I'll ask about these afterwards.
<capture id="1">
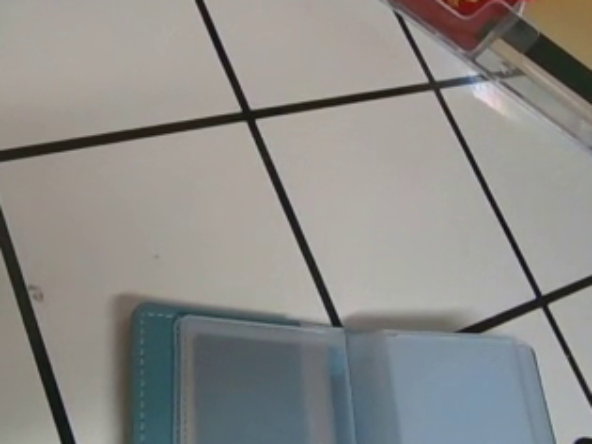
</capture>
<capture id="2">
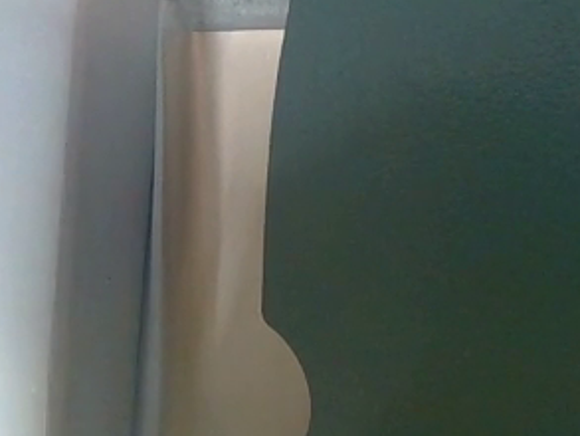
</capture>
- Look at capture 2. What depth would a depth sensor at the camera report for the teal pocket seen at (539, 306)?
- about 85 mm
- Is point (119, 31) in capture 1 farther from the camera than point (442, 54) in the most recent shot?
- yes
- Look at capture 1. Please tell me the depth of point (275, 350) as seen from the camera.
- about 232 mm
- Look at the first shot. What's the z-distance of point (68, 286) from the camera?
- about 212 mm
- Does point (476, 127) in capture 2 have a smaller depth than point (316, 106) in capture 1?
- yes
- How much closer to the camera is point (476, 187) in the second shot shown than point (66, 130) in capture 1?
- 145 mm
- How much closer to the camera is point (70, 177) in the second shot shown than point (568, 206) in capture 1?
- 259 mm
